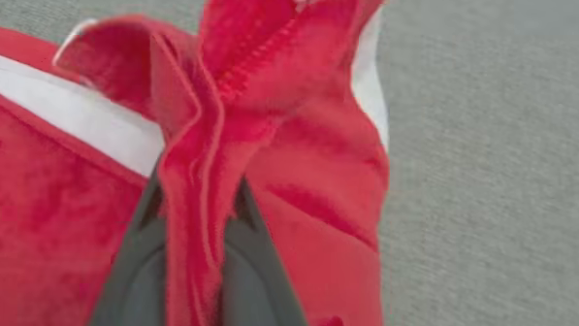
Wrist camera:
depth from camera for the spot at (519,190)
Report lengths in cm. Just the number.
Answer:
22.5
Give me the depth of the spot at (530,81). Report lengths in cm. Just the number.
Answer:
25.5
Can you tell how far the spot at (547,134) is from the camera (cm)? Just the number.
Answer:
24.2
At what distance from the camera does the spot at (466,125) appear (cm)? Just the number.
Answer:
23.3
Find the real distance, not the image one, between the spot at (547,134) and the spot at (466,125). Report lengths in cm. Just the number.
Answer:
3.9
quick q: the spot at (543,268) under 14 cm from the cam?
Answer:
no
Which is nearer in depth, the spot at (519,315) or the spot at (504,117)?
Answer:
spot at (519,315)
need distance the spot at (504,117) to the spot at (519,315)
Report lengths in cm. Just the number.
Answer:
8.9
